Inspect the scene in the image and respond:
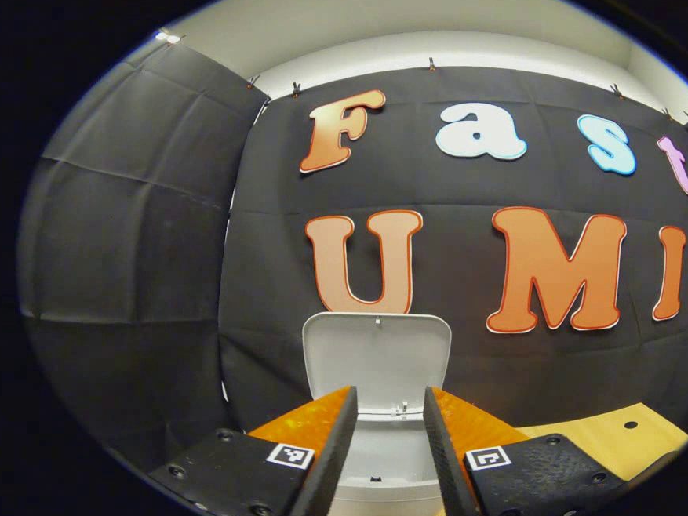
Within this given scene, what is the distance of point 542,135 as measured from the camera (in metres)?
0.44

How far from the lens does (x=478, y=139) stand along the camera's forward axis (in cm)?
53.8

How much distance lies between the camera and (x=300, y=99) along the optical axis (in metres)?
0.85

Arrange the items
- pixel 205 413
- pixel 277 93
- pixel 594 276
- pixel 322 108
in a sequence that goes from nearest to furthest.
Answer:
pixel 594 276 → pixel 205 413 → pixel 322 108 → pixel 277 93

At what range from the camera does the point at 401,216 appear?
571mm

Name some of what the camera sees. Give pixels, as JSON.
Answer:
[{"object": "wooden counter", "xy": [615, 437]}]

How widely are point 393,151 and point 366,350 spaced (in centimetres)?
59.4

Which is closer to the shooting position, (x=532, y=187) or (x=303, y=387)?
(x=532, y=187)

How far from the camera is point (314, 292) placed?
26.97 inches

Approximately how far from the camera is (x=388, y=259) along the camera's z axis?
1.927 feet

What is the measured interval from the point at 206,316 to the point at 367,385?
0.59m

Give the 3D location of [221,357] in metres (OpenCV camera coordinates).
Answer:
(-0.426, 0.361, 0.709)

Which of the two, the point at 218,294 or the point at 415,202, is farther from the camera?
the point at 218,294

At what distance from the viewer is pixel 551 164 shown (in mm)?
422

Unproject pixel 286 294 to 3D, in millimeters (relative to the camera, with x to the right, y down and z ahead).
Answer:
(-168, 116, 705)

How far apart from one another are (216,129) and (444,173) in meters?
0.78

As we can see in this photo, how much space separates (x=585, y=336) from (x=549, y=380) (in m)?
0.17

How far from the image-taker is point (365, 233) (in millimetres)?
623
